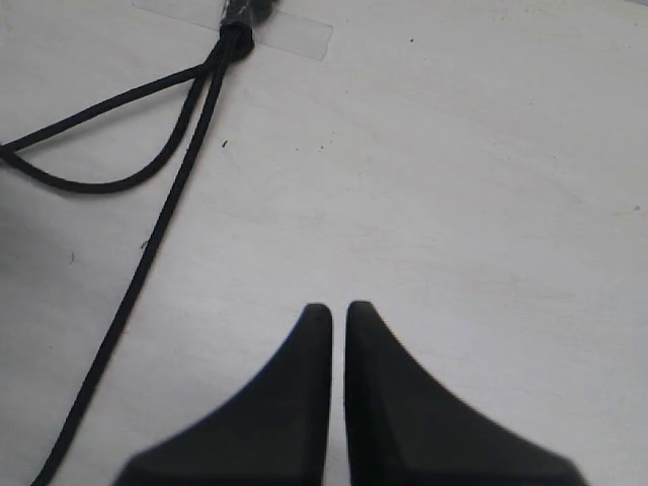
Find the distance between pixel (x=588, y=279) and the camera. Measure in centimeters.
Approximately 29.5cm.
I'd like the distance from the camera to pixel (x=88, y=424). Measure in centimeters.
26.0cm.
How far is pixel (x=53, y=360) from where the picture was taken in centimeters?
I'd estimate 27.1cm.
What's the 3D distance pixel (x=29, y=368) to pixel (x=318, y=440) in centimeters?
approx 26.2cm
